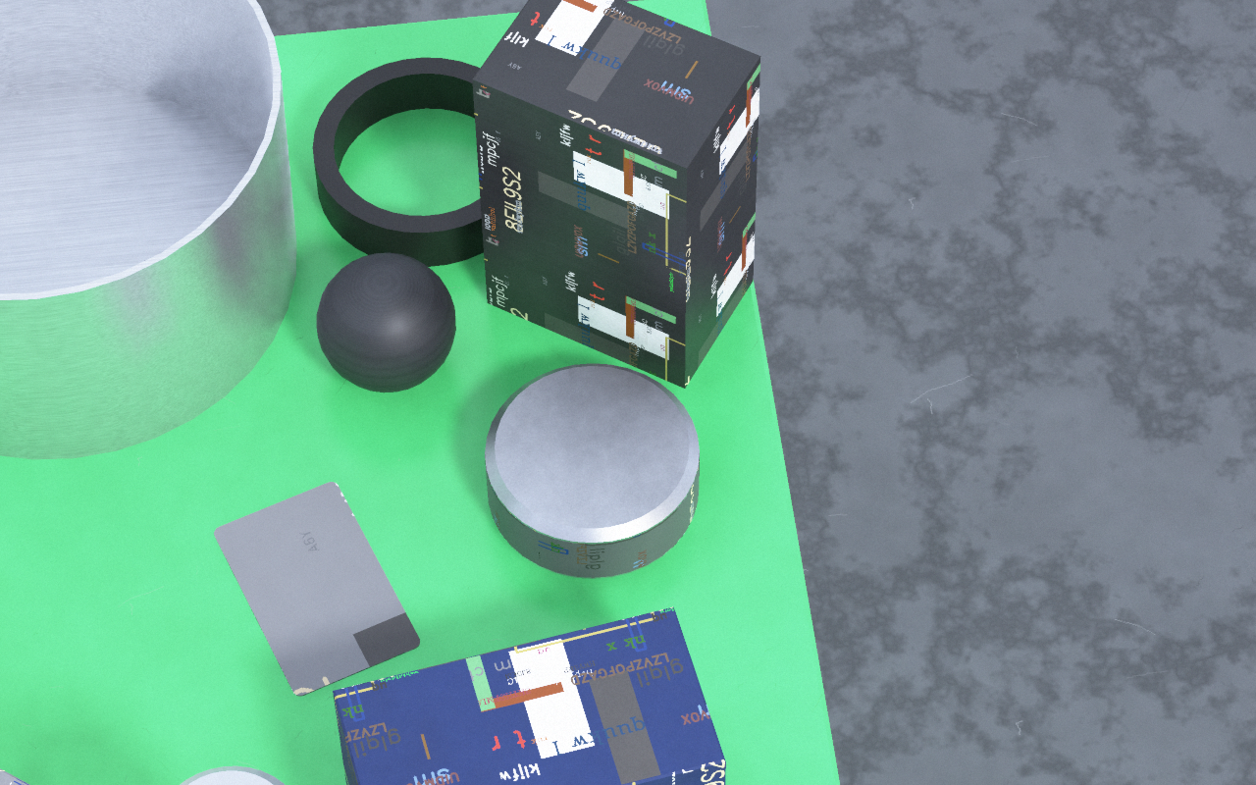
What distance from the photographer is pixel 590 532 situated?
1460mm

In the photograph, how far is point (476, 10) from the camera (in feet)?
8.28

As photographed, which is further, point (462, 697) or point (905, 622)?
point (905, 622)

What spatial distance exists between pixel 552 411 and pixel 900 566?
0.81 meters

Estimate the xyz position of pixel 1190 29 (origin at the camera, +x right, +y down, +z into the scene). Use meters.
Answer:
(0.377, -0.243, 2.509)

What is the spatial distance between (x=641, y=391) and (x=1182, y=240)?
985 mm

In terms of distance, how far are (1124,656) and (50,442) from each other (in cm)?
91.0

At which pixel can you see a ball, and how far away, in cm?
(386, 322), 149.5 cm

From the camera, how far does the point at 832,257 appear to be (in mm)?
2405

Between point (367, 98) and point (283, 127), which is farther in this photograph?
point (367, 98)

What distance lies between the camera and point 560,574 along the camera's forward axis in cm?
148.4

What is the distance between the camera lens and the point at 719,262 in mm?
1509

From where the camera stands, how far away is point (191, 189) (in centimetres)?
159.3

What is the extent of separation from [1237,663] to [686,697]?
0.93m

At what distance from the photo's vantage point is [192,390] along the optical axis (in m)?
1.52

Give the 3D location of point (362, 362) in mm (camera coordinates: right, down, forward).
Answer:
(-106, -12, 1502)

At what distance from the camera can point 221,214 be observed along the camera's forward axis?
1447 mm

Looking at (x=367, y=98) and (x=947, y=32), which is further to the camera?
(x=947, y=32)
